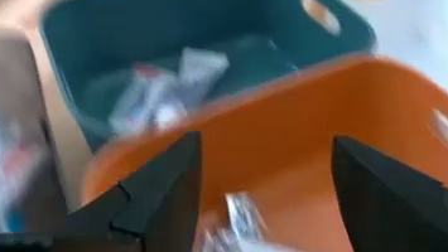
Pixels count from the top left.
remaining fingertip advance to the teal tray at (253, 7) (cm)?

26.8

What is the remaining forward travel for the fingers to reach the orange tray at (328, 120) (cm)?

14.6

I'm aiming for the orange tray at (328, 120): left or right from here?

right

